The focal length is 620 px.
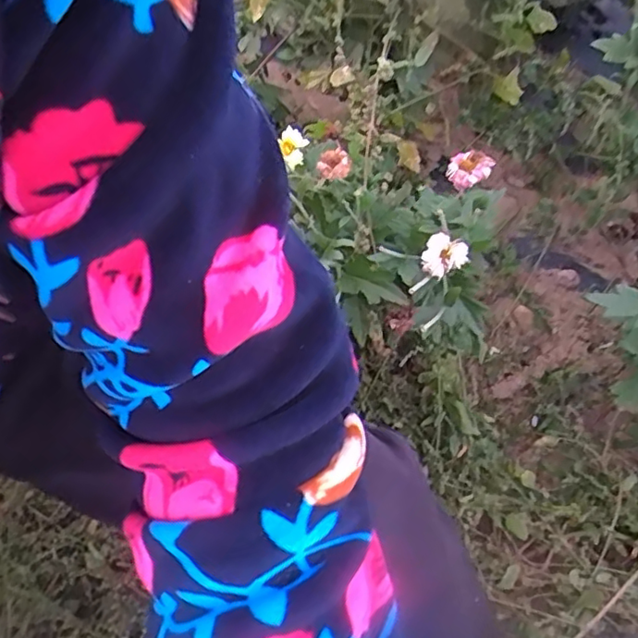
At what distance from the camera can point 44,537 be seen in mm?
588

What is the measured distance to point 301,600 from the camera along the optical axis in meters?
0.190

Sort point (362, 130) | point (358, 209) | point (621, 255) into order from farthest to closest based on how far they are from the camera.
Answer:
1. point (621, 255)
2. point (362, 130)
3. point (358, 209)

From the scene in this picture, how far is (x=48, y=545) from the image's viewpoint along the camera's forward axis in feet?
1.915

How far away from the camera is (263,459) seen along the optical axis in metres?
0.193

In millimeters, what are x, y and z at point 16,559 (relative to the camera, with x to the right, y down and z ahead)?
(-289, 230, 590)

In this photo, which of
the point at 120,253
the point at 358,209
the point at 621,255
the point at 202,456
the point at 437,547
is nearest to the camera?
the point at 120,253

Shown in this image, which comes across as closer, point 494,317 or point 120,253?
point 120,253

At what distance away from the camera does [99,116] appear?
143mm

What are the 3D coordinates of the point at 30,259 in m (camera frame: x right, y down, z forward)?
(-0.074, -0.015, 0.158)

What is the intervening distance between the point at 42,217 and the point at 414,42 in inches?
20.20

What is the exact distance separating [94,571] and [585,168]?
772 mm

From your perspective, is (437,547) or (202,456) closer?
(202,456)

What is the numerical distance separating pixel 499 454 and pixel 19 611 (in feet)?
1.595

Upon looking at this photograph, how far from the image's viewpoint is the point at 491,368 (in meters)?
0.725

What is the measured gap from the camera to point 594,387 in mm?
689

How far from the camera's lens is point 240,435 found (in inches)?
7.61

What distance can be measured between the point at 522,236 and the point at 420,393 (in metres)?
0.314

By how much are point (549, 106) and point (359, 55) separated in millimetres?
216

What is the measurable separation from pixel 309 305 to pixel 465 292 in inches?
11.48

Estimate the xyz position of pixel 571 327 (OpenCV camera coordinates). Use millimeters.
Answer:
(299, 10, 731)

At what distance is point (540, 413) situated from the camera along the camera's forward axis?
2.198 ft
